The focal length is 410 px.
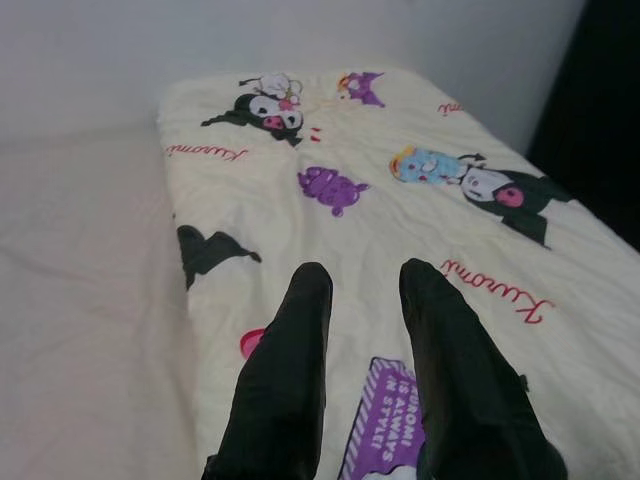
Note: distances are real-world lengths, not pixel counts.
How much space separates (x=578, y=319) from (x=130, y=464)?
0.511 m

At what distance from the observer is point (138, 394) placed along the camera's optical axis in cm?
45.1

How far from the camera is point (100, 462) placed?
0.401 meters

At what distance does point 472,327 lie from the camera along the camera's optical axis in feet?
0.245

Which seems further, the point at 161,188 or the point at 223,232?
the point at 161,188

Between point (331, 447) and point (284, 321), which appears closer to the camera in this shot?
point (284, 321)

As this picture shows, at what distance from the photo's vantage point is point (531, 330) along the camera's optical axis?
1.509ft

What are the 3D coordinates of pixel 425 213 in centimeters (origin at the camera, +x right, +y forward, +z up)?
(15.6, 61.3, 4.0)

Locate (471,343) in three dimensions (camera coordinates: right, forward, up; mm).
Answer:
(26, 71, -18)

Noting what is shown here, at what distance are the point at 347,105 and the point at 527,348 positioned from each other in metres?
0.615

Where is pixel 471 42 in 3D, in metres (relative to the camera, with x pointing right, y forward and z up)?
(0.364, 0.985, 0.482)

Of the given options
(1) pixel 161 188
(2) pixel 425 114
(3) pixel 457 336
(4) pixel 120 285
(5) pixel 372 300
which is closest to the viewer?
(3) pixel 457 336

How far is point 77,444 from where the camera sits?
413 millimetres

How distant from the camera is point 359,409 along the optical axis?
1.258 ft

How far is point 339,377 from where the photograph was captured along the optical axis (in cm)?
40.6

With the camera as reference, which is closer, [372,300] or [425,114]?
[372,300]

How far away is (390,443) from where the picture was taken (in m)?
0.364

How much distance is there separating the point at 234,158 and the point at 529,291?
1.646ft

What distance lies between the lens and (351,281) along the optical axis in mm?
503

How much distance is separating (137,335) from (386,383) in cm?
31.0

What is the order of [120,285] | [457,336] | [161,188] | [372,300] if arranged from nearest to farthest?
[457,336] < [372,300] < [120,285] < [161,188]

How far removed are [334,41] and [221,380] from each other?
2.525 feet

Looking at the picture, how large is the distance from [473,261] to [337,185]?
24.0cm
